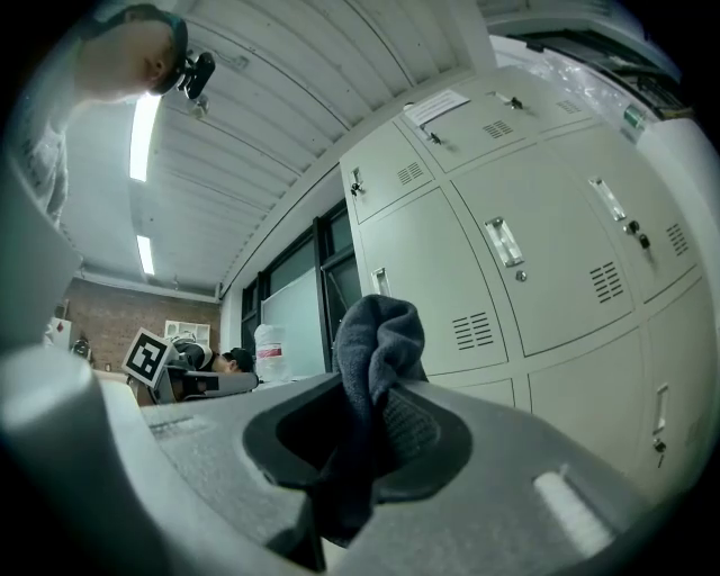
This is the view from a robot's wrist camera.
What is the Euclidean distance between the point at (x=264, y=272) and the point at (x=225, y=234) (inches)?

39.8 in

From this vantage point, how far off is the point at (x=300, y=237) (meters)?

2.270 m

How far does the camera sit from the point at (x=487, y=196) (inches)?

11.9 in

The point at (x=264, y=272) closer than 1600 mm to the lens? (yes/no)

no

